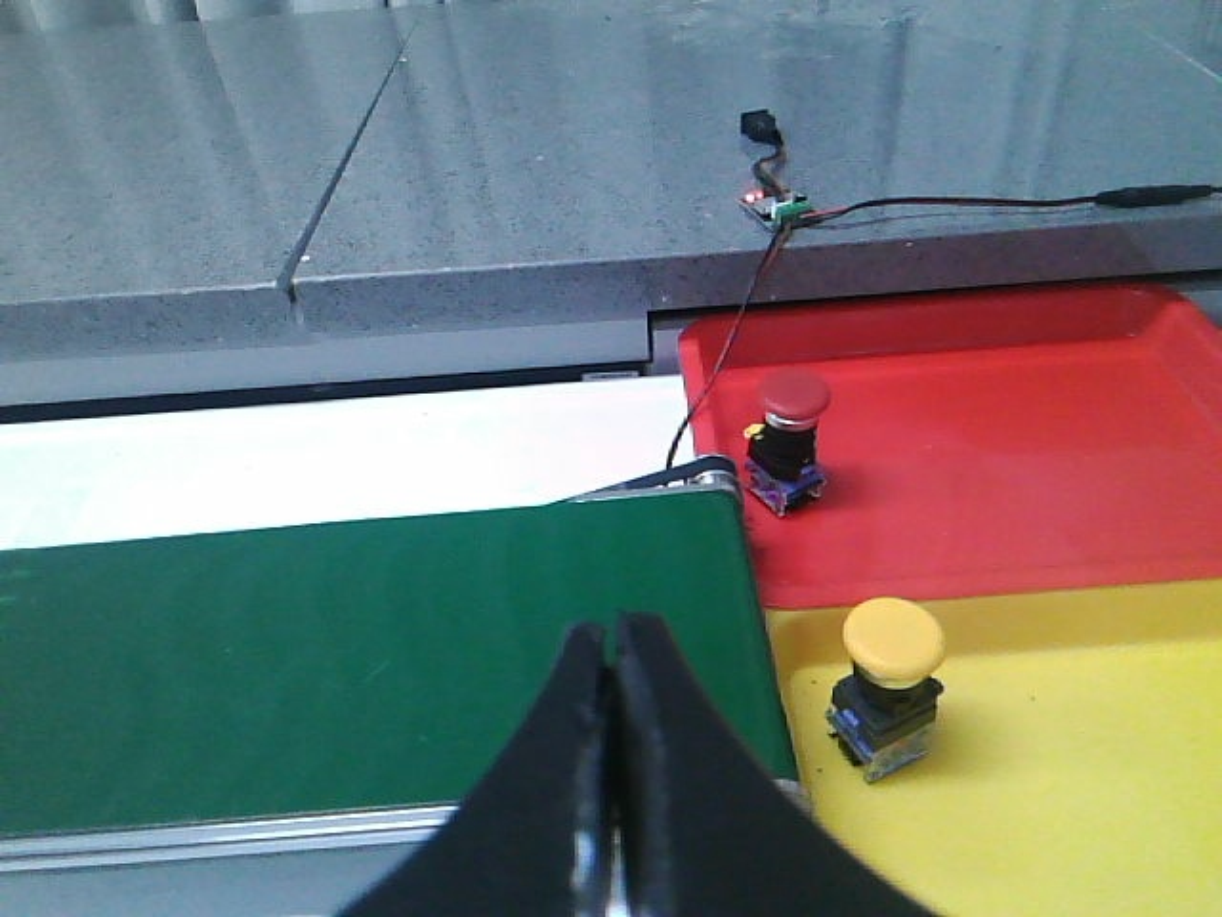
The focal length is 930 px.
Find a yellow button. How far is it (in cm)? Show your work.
Location: (892, 639)
Edges: (859, 605), (929, 676)
Apparent span = sqrt((929 - 859)^2 + (676 - 605)^2) = 100 px
Physical span: about 3.6 cm
Distance = focal length * physical span / apparent span = 930 * 3.6 / 100 = 33.5 cm
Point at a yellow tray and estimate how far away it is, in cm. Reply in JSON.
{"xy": [1062, 793], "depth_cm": 38.2}
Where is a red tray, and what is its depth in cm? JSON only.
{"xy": [1020, 440], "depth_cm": 54.9}
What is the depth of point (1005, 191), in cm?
59.6
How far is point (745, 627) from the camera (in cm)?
37.5
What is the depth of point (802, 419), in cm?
47.1
